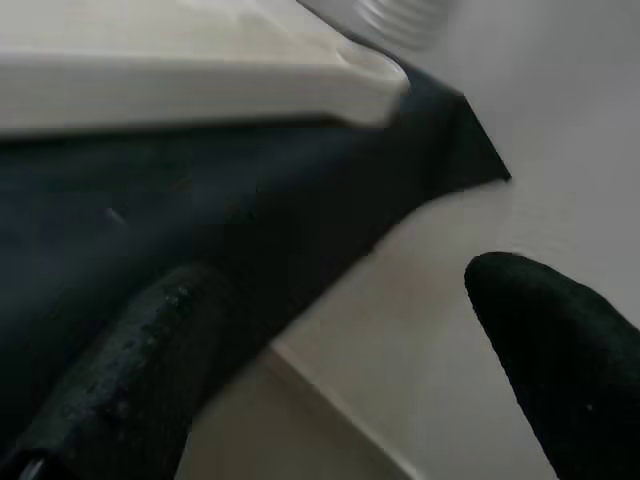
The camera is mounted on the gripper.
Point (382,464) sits 83.6 cm from the camera.
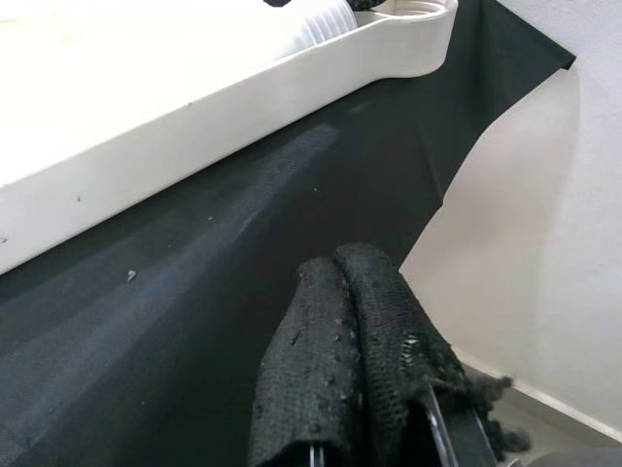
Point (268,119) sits 20.8 cm from the camera.
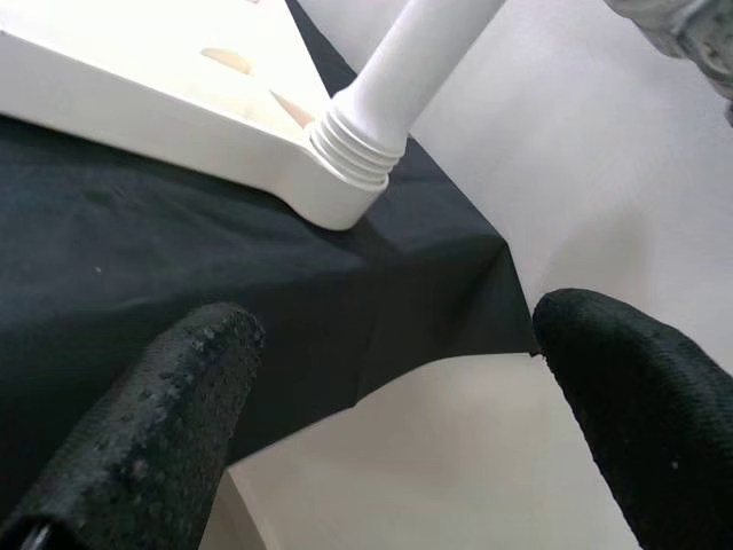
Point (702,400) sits 6.2 cm from the camera.
